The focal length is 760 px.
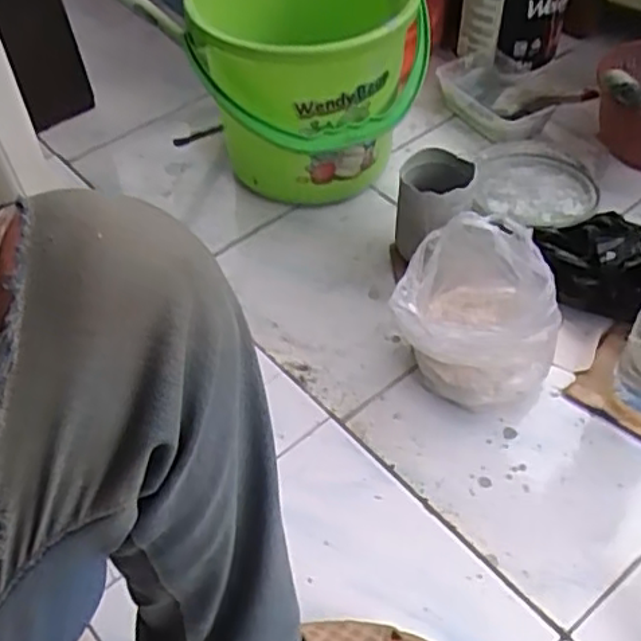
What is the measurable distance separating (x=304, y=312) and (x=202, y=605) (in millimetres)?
506

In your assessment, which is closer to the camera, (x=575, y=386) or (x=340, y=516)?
(x=340, y=516)

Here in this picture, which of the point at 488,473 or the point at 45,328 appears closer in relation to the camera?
the point at 45,328

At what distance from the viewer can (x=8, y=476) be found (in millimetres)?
333

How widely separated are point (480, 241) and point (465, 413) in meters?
0.187

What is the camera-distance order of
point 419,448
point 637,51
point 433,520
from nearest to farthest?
point 433,520 < point 419,448 < point 637,51

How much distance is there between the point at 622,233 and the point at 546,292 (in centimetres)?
25.1

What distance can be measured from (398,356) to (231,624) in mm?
454

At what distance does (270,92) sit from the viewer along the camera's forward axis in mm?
920

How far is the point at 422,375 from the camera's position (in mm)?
839

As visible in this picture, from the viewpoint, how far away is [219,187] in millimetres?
1139

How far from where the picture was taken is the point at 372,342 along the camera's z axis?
90.3 cm

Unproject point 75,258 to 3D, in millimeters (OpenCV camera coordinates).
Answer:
(-105, -26, 327)

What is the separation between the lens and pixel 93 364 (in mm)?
324

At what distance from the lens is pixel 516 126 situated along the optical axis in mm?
1203

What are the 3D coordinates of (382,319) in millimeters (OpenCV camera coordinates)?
(75, -1, 921)

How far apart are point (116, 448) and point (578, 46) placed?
1.460 m

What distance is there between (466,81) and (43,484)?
1.205 m

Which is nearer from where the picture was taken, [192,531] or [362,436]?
[192,531]

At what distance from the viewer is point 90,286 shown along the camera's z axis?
12.80 inches

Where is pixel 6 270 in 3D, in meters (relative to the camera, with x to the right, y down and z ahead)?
(-0.133, -0.021, 0.322)

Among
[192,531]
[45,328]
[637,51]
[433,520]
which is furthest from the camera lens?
[637,51]

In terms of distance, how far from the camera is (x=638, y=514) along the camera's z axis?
0.743 meters
